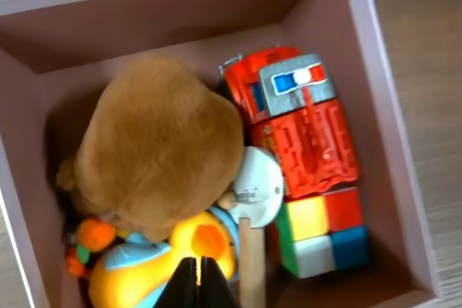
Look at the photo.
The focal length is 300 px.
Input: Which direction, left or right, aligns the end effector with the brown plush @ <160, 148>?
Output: Left!
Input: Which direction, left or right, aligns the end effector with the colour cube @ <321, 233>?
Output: Right!
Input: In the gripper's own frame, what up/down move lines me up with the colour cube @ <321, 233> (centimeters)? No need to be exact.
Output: Go 4 cm down.
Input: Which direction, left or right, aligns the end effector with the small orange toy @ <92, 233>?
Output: Left!
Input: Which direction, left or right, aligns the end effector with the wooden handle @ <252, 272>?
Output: Right!
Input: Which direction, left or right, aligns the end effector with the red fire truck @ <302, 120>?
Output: Right!
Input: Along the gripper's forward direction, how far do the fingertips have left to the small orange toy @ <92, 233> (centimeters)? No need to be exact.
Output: Roughly 7 cm ahead of the tips.
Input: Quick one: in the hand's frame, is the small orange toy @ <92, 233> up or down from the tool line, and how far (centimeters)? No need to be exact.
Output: The gripper should go 4 cm down.
